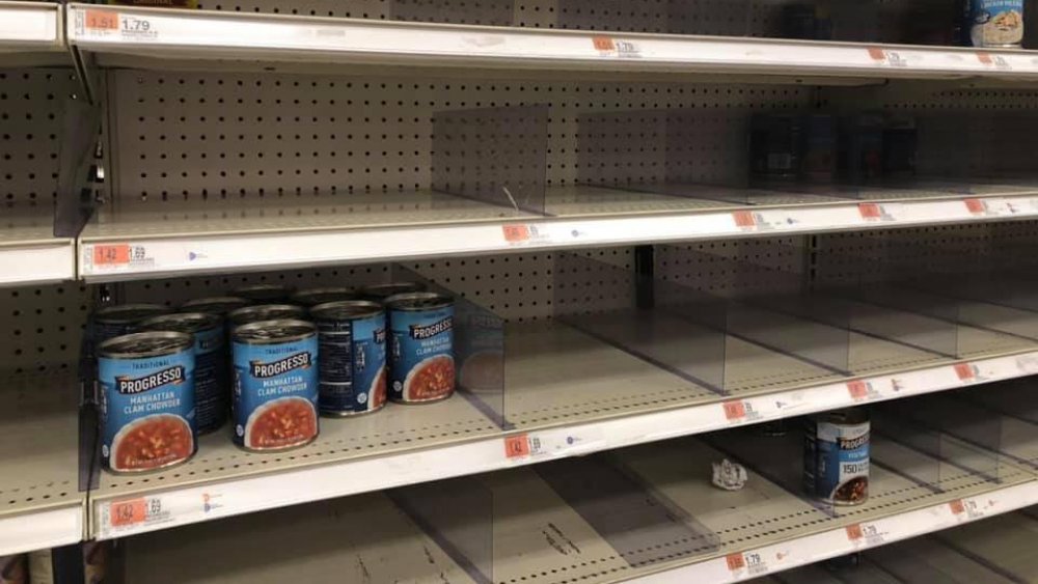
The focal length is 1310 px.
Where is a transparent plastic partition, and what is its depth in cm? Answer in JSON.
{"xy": [695, 328], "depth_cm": 159.2}
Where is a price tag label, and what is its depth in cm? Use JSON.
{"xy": [134, 513], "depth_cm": 109.5}
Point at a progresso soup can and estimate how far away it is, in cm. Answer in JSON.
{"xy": [146, 400], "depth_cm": 111.6}
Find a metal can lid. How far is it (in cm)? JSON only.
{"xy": [145, 344], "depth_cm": 114.3}
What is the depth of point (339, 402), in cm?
126.6
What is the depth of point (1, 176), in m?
1.358
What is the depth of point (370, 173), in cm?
152.5
